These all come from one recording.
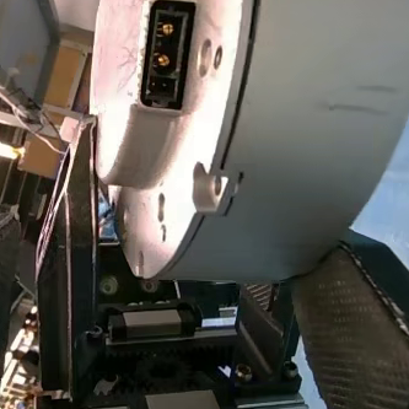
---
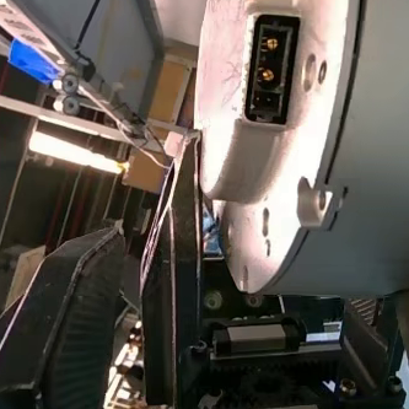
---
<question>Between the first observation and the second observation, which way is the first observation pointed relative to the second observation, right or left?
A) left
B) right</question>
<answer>B</answer>
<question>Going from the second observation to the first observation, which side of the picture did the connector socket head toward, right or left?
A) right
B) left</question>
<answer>B</answer>
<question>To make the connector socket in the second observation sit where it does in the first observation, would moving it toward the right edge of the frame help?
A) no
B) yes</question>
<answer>A</answer>
